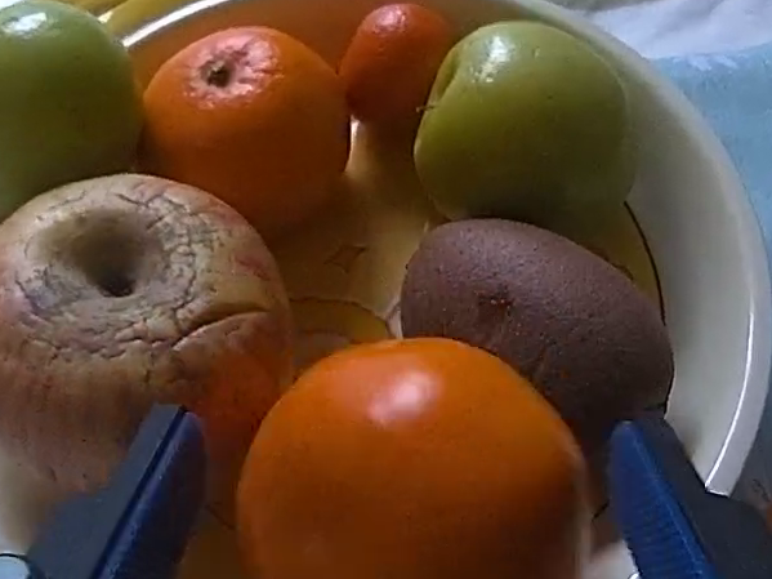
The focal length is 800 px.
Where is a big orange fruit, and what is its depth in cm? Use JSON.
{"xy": [410, 512], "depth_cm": 10.0}
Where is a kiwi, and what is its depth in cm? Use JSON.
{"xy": [532, 319], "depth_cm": 15.2}
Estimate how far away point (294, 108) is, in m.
0.189
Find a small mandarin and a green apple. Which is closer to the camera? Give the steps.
Small mandarin: pixel (397, 61), depth: about 21.0 cm
Green apple: pixel (526, 138), depth: about 17.6 cm
Compare the depths: 17.6 < 21.0
Closer: green apple
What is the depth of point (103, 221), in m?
0.148
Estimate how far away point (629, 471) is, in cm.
10.5
